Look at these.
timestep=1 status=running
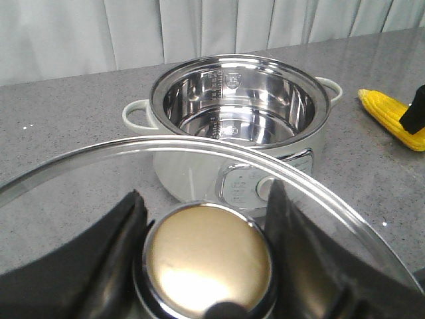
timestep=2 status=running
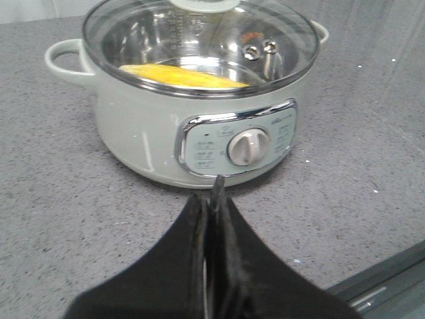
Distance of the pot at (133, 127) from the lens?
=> 29.3 cm
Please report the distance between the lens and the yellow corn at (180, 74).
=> 34.9 cm
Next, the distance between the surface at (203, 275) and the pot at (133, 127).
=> 22.3 cm
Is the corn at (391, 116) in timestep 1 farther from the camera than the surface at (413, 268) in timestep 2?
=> yes
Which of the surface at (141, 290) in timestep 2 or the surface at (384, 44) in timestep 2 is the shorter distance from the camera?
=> the surface at (141, 290) in timestep 2
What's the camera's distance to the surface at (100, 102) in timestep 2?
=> 31.0 cm
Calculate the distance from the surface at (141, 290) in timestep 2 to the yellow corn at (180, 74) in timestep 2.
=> 30.7 cm
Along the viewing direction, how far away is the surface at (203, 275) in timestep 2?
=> 8.7 cm
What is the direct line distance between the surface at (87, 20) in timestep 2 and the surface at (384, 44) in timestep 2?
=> 56.9 cm
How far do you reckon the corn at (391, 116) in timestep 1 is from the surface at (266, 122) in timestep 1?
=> 23.1 cm
